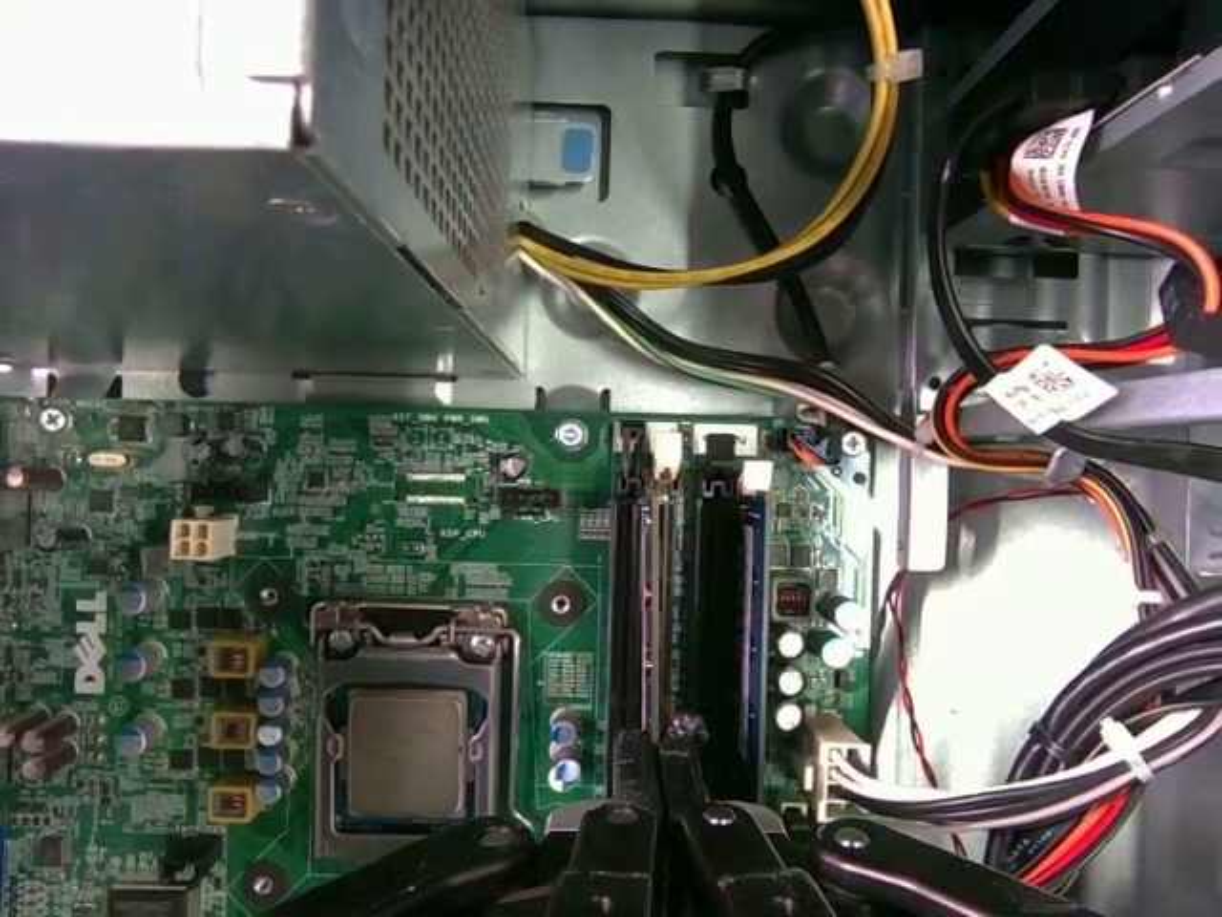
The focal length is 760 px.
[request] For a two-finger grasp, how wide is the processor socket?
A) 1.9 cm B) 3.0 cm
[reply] B
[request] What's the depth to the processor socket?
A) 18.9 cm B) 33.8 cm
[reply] A
